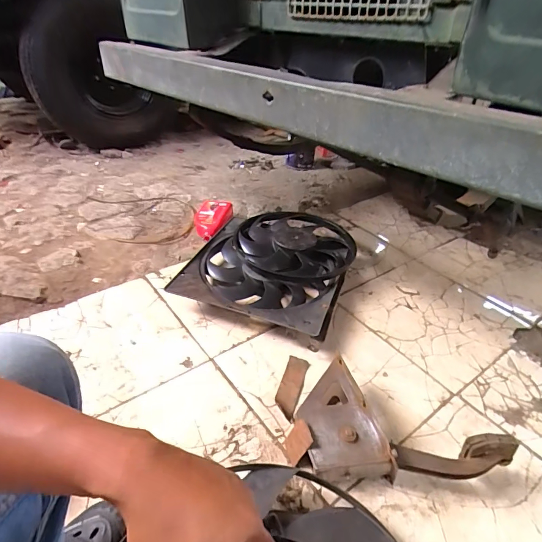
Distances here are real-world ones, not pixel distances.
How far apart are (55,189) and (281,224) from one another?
897mm

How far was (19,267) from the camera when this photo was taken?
3.390 ft

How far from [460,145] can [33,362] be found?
0.582 meters

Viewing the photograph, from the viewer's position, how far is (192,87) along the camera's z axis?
0.868m

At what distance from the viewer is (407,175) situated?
67.3 centimetres

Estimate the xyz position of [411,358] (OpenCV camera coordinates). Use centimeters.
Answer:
(34.4, 21.4, 92.7)

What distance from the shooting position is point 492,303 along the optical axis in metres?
1.083

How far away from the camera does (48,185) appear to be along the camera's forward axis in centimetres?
143.1

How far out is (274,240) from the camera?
3.684 feet

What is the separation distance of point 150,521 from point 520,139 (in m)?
0.563

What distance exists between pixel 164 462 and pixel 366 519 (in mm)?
475

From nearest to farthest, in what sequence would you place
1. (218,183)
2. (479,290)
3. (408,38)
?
(408,38) → (479,290) → (218,183)

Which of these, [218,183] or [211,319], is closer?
[211,319]

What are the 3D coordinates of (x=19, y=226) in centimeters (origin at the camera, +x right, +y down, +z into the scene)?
(-80.6, -14.4, 121.0)

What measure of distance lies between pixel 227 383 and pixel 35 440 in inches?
24.13

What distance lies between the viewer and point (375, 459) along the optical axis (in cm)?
64.5

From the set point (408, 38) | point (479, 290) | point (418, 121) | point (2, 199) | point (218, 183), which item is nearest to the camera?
point (418, 121)

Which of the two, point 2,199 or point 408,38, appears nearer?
point 408,38

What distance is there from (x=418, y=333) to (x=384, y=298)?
0.149m

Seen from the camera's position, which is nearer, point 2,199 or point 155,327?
point 155,327

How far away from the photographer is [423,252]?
127.9 centimetres

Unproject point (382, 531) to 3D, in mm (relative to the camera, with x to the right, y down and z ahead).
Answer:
(167, 392, 569)

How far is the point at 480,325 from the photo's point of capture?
101.5 cm
